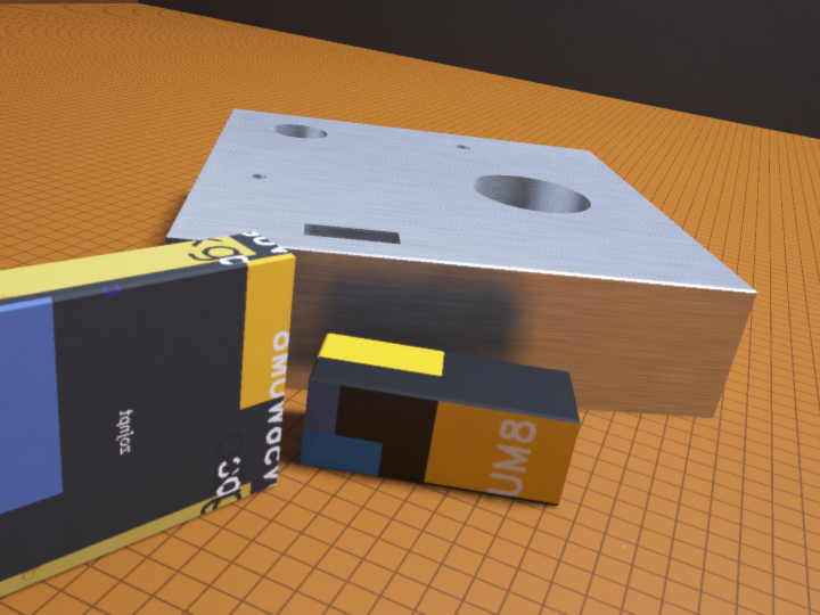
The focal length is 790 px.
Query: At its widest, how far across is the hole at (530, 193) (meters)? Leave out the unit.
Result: 0.052
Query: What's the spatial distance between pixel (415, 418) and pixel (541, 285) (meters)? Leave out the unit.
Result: 0.068
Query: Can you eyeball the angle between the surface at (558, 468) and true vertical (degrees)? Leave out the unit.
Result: 0
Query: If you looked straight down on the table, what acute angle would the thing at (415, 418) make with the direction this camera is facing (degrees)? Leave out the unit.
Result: 89
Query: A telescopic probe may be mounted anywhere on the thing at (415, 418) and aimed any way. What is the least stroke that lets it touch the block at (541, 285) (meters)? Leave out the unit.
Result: 0.014
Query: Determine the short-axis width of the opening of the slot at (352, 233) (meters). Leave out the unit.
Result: 0.011
